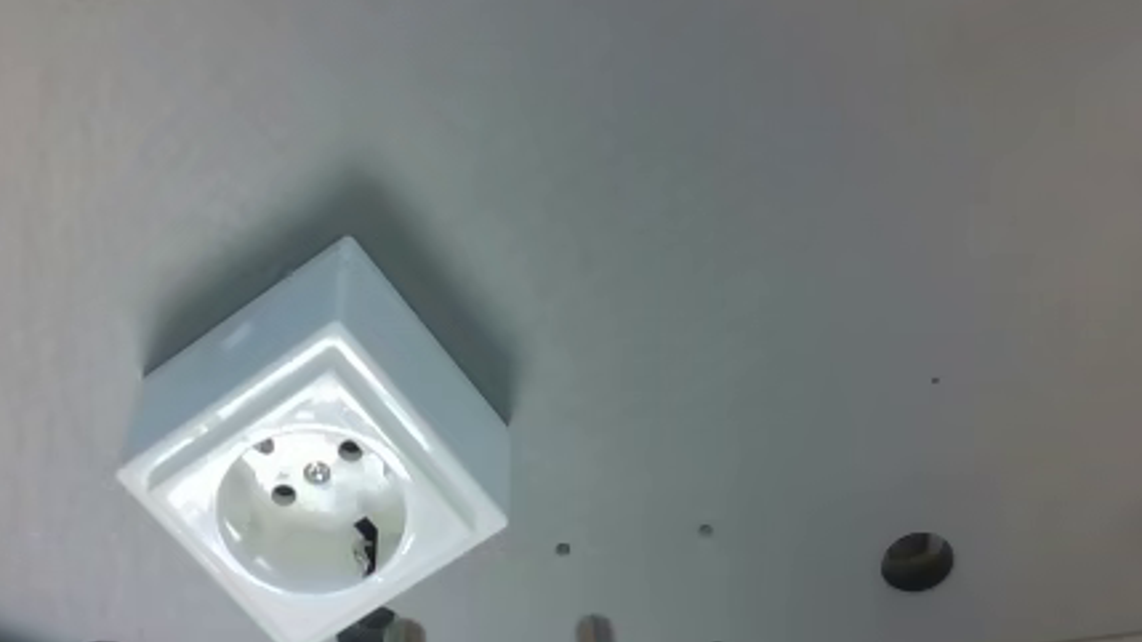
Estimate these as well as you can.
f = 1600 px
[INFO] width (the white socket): 7.4cm
